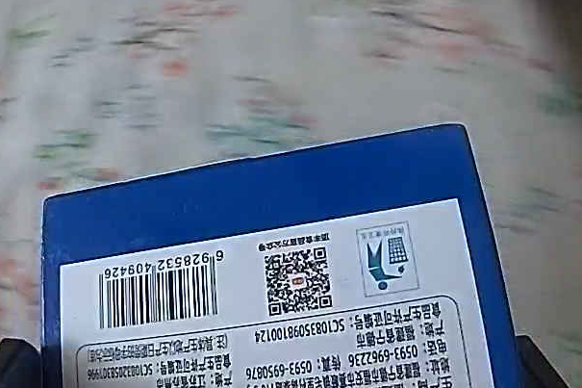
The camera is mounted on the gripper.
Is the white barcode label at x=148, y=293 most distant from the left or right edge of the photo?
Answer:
right
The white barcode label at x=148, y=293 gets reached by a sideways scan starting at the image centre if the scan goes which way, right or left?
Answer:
left
